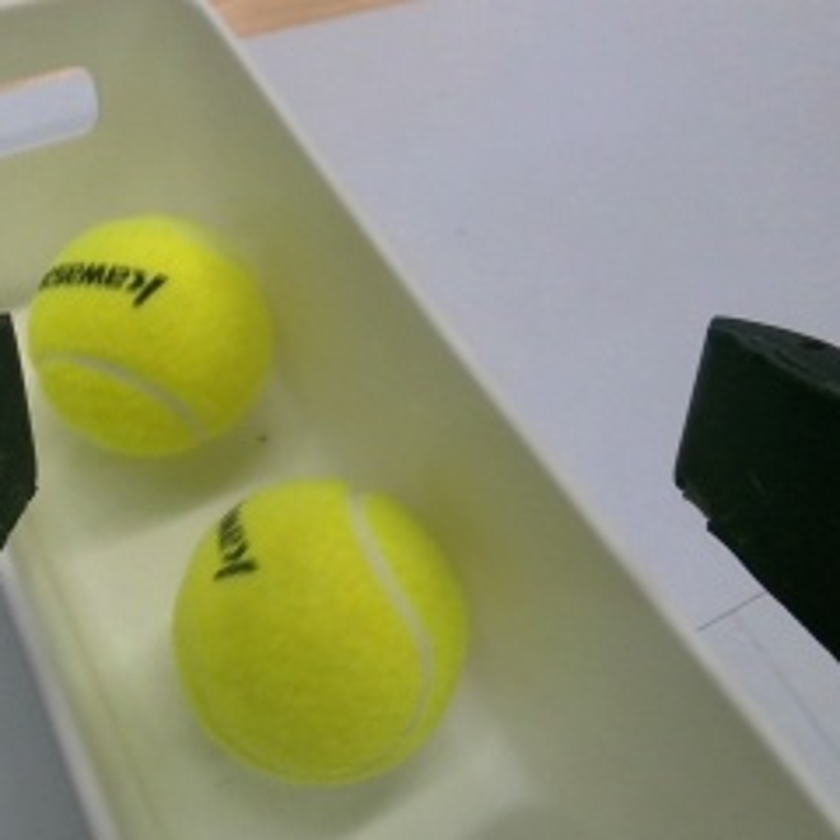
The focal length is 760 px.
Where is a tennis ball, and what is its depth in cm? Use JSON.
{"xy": [320, 621], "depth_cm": 15.6}
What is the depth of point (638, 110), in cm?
34.2
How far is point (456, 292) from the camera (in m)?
0.279
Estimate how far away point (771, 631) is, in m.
0.222
